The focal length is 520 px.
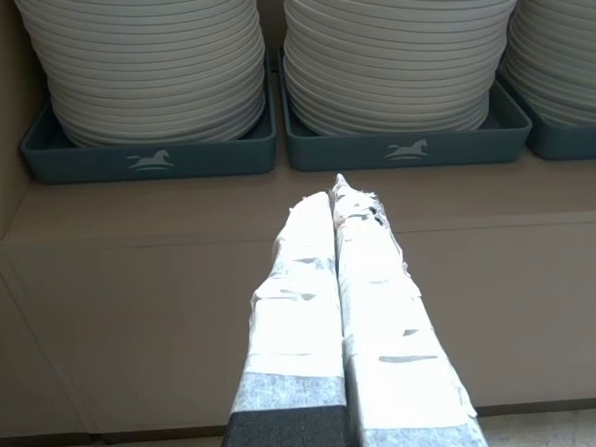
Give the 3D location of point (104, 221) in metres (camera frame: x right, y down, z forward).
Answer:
(-0.182, -0.002, 0.480)

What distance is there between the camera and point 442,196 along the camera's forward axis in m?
0.506

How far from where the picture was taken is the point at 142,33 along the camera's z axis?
0.446 m

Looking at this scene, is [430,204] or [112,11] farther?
[430,204]

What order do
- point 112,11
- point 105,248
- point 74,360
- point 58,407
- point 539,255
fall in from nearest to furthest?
point 112,11 < point 105,248 < point 539,255 < point 74,360 < point 58,407

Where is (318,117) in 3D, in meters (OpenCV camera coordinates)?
(0.022, -0.111, 0.545)

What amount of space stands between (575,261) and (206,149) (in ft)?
1.288

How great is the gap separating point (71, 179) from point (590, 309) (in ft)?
1.914

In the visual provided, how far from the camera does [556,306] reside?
0.574 meters

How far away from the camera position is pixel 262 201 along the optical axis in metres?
0.503

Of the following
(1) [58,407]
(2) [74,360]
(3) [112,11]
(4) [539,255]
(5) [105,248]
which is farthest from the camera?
(1) [58,407]

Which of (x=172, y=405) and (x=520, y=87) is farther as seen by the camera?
(x=172, y=405)

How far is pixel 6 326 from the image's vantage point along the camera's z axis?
0.526 m

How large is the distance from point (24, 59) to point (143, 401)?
1.356ft

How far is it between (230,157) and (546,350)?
448 mm

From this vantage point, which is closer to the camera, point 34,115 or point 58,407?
point 34,115

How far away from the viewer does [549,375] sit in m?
0.667

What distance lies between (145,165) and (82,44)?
0.124m

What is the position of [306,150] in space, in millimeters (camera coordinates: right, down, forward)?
(9, -73, 518)

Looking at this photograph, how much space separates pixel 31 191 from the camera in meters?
0.511

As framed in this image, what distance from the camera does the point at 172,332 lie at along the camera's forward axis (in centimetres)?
55.1

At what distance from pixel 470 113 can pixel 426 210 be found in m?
0.124

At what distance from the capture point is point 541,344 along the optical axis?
620mm
